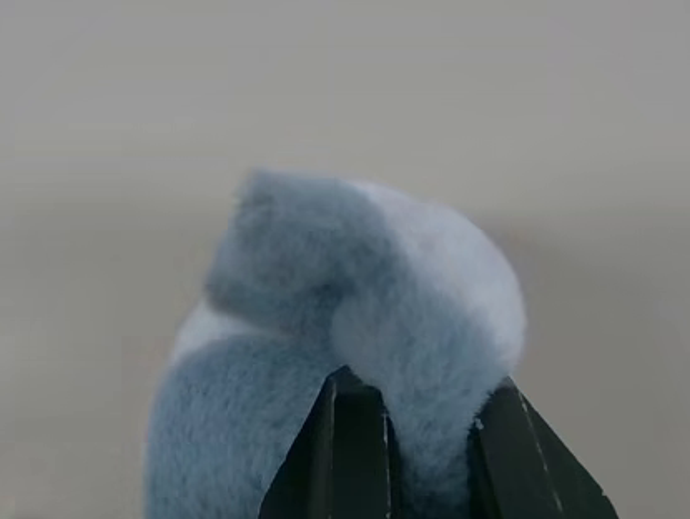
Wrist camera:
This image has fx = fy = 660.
The spot at pixel column 193, row 370 sits 0.10 m from the camera.
Between the spot at pixel column 163, row 398 and the spot at pixel column 439, row 484, the one that lies farther from the camera is the spot at pixel column 163, row 398.
The spot at pixel column 439, row 484 and the spot at pixel column 393, row 291 are 0.02 m apart.
As far as I can tell, the spot at pixel column 213, row 376 is 0.09 m from the camera.
A string stretched from the spot at pixel column 213, row 376 to the spot at pixel column 391, row 366 would measure 0.03 m.
